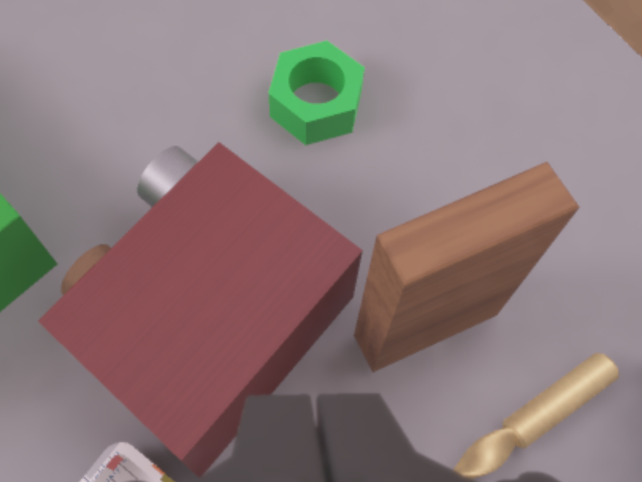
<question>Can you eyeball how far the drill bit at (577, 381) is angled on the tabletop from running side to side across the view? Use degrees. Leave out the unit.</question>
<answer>35</answer>
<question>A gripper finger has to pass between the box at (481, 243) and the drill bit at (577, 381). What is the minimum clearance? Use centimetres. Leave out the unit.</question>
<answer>3.2</answer>
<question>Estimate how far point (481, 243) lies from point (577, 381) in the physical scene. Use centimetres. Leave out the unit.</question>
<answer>10.7</answer>
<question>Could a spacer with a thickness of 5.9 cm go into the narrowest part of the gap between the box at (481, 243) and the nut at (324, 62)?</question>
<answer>Yes.</answer>
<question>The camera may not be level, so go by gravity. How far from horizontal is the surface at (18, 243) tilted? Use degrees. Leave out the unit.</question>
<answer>90</answer>
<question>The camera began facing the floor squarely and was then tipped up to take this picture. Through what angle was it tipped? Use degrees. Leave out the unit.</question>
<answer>22</answer>
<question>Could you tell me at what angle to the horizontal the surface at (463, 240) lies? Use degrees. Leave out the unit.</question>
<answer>0</answer>
